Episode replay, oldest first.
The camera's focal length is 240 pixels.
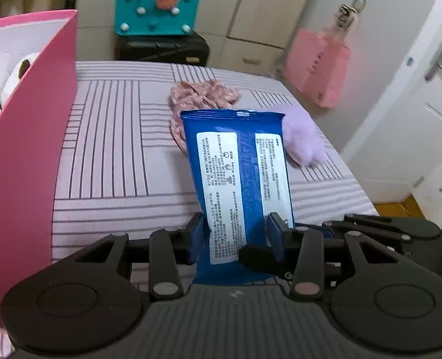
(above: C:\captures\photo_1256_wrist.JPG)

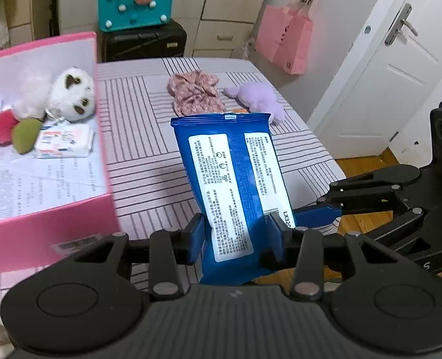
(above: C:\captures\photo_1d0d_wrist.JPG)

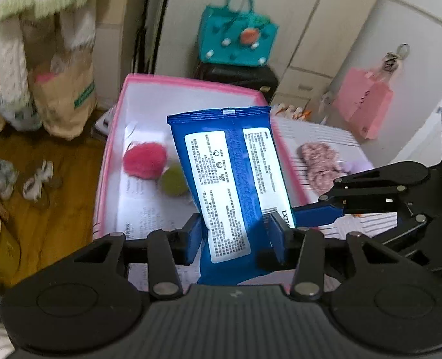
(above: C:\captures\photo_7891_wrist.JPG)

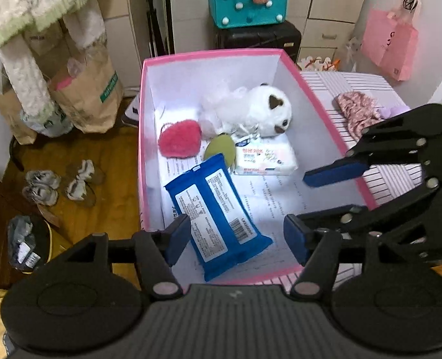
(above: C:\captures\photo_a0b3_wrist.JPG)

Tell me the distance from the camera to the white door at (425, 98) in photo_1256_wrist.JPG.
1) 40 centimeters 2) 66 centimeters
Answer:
2) 66 centimeters
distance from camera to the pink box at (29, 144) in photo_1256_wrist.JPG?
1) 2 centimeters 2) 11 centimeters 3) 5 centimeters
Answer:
2) 11 centimeters
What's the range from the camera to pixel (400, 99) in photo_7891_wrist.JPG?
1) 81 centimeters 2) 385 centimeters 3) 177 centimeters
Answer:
1) 81 centimeters
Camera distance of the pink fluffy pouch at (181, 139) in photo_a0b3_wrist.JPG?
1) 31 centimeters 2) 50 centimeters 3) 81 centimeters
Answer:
1) 31 centimeters
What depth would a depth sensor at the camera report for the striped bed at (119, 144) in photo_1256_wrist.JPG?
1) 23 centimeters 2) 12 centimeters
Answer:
1) 23 centimeters
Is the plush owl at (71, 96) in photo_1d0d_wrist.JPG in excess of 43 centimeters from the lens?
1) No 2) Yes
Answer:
1) No
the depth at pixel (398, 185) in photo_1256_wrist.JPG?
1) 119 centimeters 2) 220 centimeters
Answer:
1) 119 centimeters
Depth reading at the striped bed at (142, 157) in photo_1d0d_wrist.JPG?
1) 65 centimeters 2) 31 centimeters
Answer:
2) 31 centimeters
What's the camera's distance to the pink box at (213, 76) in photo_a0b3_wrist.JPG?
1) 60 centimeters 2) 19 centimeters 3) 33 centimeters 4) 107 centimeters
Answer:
3) 33 centimeters
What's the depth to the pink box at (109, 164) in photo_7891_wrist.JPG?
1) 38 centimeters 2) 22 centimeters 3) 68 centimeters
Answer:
2) 22 centimeters
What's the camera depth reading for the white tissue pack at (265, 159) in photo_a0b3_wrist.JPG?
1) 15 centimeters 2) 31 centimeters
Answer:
2) 31 centimeters
